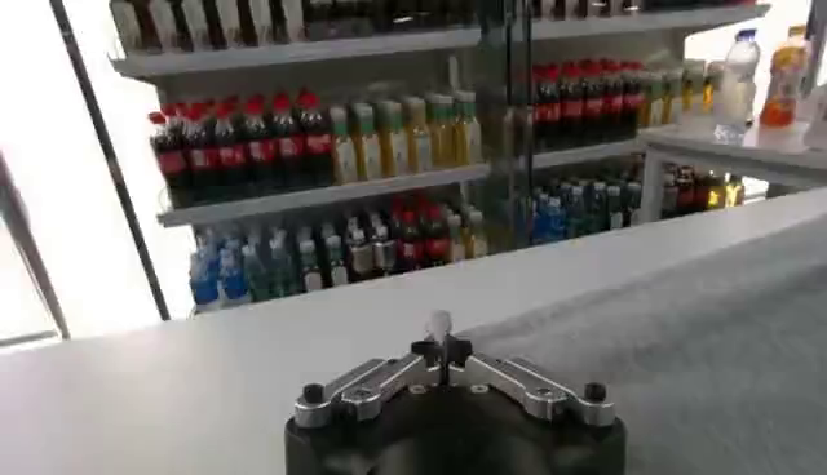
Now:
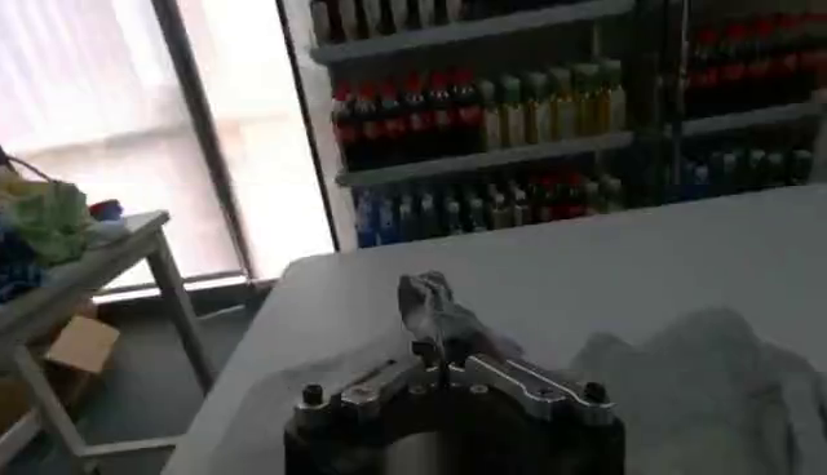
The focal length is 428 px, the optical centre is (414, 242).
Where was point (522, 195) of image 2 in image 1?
[384, 230]
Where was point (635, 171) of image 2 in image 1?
[494, 203]
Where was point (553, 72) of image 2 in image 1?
[408, 102]
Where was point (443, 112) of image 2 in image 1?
[289, 141]
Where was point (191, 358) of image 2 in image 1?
out of view
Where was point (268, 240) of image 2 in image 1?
[90, 290]
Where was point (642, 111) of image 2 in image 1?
[496, 144]
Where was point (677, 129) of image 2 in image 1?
[529, 163]
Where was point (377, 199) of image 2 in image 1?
[216, 240]
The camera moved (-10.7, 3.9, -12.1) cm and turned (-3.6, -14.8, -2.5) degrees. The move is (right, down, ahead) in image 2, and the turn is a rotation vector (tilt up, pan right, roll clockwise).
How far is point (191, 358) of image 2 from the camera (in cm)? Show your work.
Match in image 1: out of view, so can't triangulate
Depth by eye ≈ 109.3 cm
